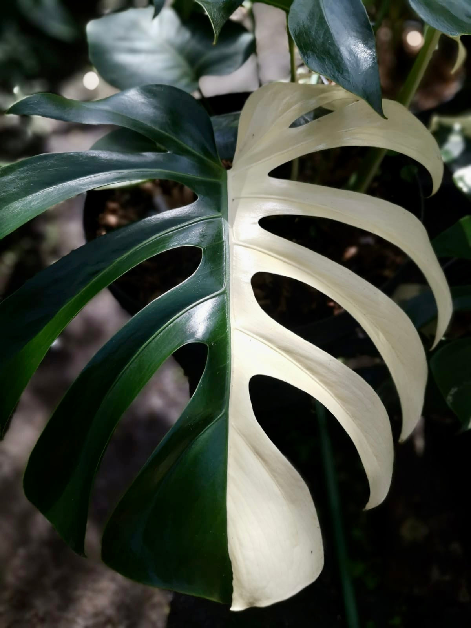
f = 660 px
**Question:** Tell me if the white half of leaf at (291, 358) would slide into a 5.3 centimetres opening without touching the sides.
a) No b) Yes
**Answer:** a

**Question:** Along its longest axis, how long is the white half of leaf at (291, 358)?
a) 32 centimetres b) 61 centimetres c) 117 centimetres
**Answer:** a

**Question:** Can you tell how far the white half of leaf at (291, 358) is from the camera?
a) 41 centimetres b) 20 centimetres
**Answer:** a

